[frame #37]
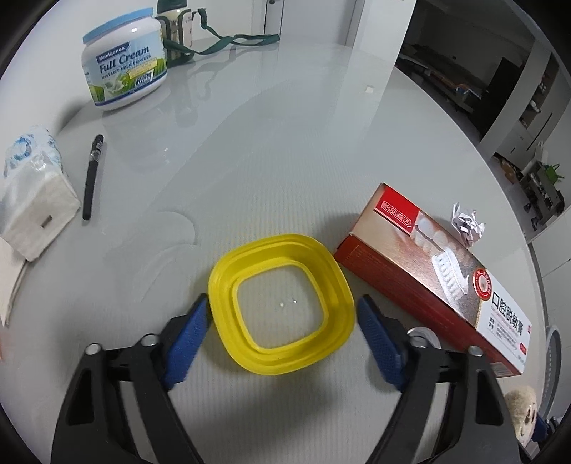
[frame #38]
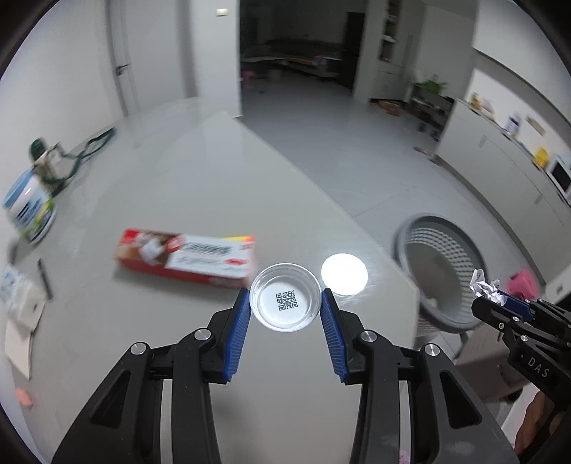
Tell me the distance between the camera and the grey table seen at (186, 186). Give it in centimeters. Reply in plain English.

Depth: 38.8 centimetres.

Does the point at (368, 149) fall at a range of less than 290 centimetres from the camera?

yes

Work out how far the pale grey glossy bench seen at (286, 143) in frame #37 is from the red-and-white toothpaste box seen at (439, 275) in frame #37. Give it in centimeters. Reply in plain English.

I get 17.0 centimetres.

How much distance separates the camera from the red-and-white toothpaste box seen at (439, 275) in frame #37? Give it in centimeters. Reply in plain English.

Roughly 10.3 centimetres from the viewpoint.

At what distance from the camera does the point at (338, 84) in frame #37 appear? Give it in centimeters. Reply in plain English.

I'd say 29.5 centimetres.

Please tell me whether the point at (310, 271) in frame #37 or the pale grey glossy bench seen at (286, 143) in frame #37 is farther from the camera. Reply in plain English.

The pale grey glossy bench seen at (286, 143) in frame #37 is more distant.

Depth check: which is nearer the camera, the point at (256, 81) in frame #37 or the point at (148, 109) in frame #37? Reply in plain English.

Should be the point at (148, 109) in frame #37.

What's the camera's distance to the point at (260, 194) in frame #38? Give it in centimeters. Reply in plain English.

Its depth is about 37.9 centimetres.

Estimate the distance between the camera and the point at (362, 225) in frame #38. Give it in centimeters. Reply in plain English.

It's roughly 132.2 centimetres from the lens.

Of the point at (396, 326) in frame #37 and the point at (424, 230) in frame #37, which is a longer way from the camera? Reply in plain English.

The point at (424, 230) in frame #37 is further away.

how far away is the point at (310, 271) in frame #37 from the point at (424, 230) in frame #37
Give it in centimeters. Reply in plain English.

That's roughly 7.7 centimetres.

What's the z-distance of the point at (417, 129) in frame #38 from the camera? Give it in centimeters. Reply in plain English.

It's 251.9 centimetres away.

